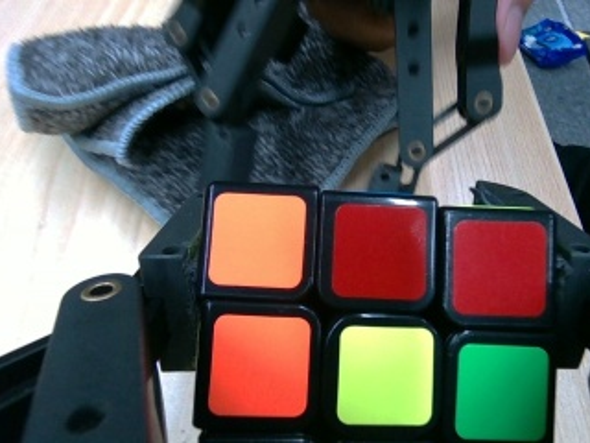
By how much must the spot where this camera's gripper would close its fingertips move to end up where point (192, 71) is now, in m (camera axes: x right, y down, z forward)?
(-0.053, -0.056, 0.023)

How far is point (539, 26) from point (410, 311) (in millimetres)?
1555

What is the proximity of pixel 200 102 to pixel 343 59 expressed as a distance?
9.4 centimetres

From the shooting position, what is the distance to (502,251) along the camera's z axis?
2.66 inches

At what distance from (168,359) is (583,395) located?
136 millimetres

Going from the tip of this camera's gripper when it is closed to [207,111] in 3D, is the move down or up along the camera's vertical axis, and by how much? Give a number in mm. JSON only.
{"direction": "up", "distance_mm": 42}

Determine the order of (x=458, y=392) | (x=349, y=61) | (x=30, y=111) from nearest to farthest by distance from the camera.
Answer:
(x=458, y=392), (x=30, y=111), (x=349, y=61)

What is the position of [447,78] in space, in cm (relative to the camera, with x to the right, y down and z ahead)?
(8.4, -7.9, 21.3)

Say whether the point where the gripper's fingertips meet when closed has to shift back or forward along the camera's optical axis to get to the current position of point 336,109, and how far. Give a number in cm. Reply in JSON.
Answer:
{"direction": "forward", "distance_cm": 7.1}

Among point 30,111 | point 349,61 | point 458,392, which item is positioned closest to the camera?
point 458,392

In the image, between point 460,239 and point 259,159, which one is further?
point 259,159

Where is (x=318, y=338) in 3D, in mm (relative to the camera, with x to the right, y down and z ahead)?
(4, 20, 67)

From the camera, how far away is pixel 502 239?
0.223ft

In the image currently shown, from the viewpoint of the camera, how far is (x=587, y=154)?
0.277 metres

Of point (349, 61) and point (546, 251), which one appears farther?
point (349, 61)

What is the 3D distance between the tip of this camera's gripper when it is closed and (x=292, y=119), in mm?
91

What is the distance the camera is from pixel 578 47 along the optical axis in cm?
114.7

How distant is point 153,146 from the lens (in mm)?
174

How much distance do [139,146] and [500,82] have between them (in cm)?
14.0

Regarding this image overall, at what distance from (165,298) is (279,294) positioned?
0.070ft

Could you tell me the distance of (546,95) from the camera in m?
1.133

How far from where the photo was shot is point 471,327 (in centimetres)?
6.5

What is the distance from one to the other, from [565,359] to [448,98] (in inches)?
6.54

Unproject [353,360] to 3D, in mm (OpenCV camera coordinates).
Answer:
(10, 23, 65)

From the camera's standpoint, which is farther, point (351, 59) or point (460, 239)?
point (351, 59)

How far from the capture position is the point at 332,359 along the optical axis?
6.6 cm

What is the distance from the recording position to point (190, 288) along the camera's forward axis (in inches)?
2.85
